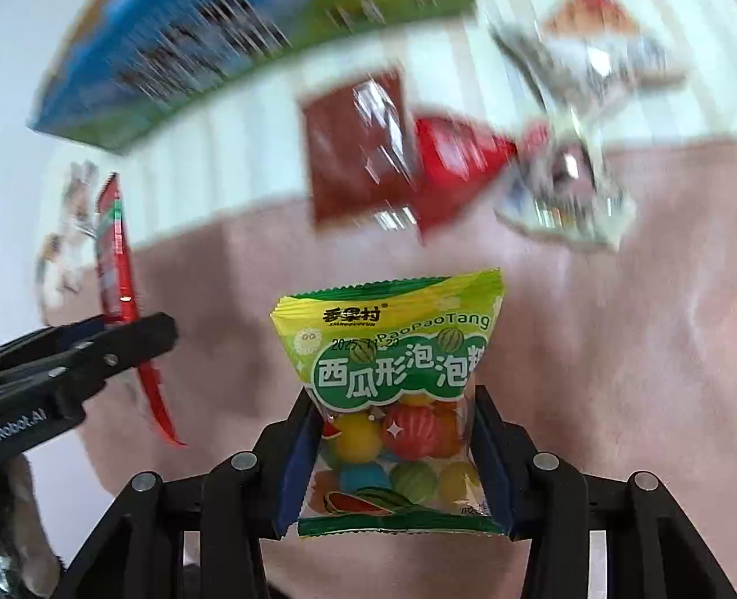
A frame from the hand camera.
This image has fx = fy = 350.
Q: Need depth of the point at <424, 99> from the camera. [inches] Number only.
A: 6.6
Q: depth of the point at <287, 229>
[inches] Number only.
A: 8.1
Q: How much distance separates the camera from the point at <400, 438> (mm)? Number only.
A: 93
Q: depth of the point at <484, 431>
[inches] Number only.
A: 3.4
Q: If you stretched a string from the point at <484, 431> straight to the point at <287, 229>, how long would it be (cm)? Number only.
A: 16.4
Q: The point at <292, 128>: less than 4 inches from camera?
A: Nope
